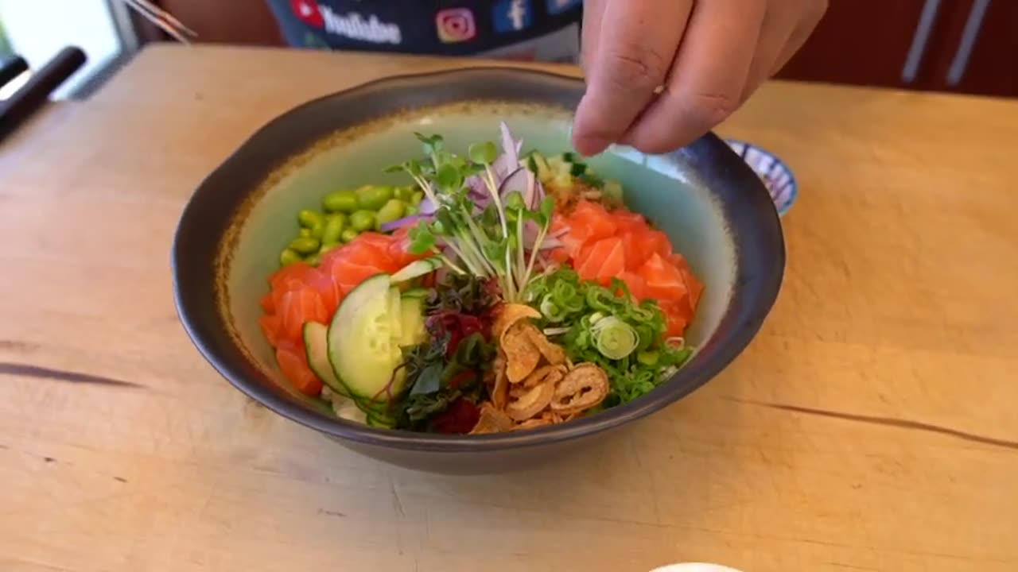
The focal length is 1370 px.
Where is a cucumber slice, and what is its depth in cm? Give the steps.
Location: (366, 341)
Edge pixels: (363, 281), (367, 398)
Size in the image = √((367 − 363)² + (398 − 281)²) = 117 px
Physical size ≈ 3.9 cm
Depth = focal length × physical size ÷ size in the image = 1370 × 3.9 ÷ 117 = 45.7 cm
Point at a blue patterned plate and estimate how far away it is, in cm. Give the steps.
Location: (770, 173)
Edge pixels: (737, 140), (794, 202)
Size in the image = √((794 − 737)² + (202 − 140)²) = 84 px
Physical size ≈ 3.5 cm
Depth = focal length × physical size ÷ size in the image = 1370 × 3.5 ÷ 84 = 57.1 cm
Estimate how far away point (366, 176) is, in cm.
54.3
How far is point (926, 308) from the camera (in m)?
0.515
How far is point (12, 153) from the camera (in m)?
0.619
